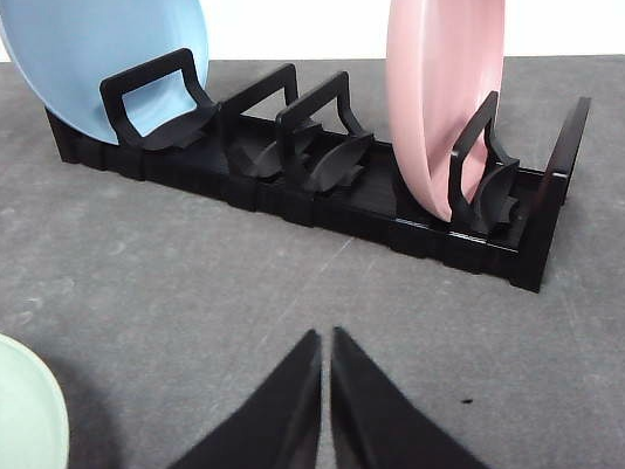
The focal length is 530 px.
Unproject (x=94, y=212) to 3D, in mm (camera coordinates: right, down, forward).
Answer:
(-163, -17, 401)

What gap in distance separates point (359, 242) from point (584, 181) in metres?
0.197

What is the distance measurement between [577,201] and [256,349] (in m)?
0.266

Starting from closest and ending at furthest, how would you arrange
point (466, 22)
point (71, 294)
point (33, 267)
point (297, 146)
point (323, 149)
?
point (71, 294) → point (33, 267) → point (466, 22) → point (297, 146) → point (323, 149)

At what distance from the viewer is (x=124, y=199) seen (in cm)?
41.4

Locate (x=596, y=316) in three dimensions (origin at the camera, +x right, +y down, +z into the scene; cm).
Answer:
(15.8, 4.5, 29.4)

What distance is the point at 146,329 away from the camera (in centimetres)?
29.9

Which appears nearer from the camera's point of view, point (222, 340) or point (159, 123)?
point (222, 340)

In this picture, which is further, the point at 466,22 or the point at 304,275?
the point at 466,22

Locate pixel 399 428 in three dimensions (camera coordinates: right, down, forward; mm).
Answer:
(13, 30, 81)

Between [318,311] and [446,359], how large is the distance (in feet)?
0.247

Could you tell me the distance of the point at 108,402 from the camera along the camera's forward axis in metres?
0.259

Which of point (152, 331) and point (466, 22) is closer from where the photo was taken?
point (152, 331)

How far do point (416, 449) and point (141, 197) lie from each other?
1.237 ft

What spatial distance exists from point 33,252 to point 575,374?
1.105ft

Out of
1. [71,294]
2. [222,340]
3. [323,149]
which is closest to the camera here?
[222,340]

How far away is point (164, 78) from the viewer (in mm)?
479

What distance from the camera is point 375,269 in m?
0.334

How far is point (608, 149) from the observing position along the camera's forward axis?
459 mm

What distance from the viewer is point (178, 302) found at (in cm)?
31.5

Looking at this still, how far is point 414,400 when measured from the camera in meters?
0.252

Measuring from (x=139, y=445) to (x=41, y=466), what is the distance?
39 mm

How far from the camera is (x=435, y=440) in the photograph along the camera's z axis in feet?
0.257
